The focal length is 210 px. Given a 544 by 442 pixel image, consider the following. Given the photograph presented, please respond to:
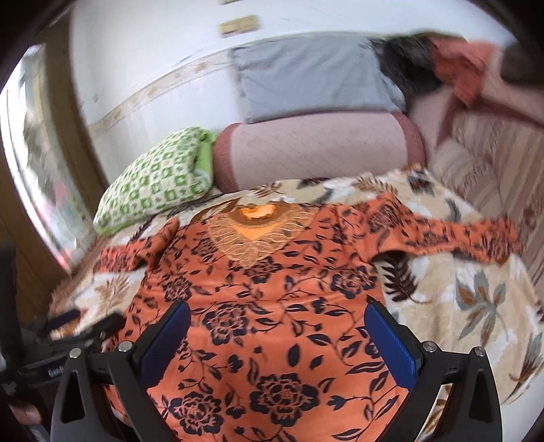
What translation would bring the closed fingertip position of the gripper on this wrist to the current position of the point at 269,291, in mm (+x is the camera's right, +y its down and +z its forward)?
(-10, 47, 196)

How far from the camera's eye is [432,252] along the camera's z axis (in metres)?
0.302

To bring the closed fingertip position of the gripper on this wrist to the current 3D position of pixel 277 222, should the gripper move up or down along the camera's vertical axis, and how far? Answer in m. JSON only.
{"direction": "up", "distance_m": 0.074}

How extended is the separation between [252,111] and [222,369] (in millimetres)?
817

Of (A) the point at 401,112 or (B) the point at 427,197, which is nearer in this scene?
(B) the point at 427,197

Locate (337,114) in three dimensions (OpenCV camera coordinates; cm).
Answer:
(22.3, -45.0, 63.8)

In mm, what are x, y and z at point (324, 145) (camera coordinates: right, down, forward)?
(163, -311, 634)

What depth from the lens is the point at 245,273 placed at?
0.370 metres

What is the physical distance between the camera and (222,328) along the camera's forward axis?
0.925ft

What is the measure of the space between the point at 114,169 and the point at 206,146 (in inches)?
32.04

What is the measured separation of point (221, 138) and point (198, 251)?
0.505 meters

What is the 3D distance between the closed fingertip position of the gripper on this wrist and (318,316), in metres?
0.171

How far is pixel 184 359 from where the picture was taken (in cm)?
24.7

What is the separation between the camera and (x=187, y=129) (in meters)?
0.721

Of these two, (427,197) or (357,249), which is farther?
(427,197)

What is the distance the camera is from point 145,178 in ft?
1.952

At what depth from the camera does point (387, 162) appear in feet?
2.033

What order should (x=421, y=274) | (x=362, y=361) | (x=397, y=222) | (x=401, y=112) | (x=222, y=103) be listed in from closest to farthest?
(x=362, y=361), (x=421, y=274), (x=397, y=222), (x=401, y=112), (x=222, y=103)

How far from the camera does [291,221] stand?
1.561 ft

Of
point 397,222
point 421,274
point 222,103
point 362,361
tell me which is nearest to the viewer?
point 362,361

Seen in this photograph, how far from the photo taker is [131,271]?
442 millimetres

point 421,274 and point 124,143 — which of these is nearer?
point 421,274

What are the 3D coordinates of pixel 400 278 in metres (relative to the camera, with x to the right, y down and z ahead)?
(0.205, 0.065, 0.297)

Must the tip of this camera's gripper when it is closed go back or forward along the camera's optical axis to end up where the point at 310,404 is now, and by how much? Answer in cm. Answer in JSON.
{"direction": "forward", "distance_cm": 5.2}

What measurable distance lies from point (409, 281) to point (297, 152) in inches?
20.91

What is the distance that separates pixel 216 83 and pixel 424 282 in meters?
1.035

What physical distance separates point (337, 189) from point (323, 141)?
20.1cm
